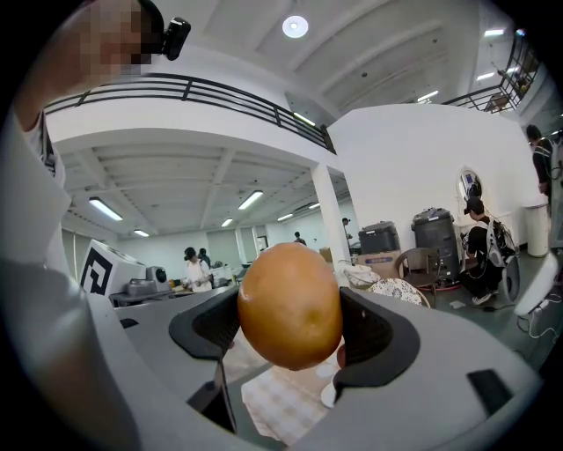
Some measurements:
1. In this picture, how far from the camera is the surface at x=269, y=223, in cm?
Estimated at 535.8 cm.
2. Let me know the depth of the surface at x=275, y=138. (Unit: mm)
It's roughly 1630 mm from the lens.
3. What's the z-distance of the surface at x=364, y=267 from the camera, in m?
About 1.464 m.
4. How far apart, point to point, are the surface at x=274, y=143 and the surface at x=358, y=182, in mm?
Approximately 1966 mm.
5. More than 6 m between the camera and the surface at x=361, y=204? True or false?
False
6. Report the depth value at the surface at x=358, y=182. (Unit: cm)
I'd say 255.9 cm.
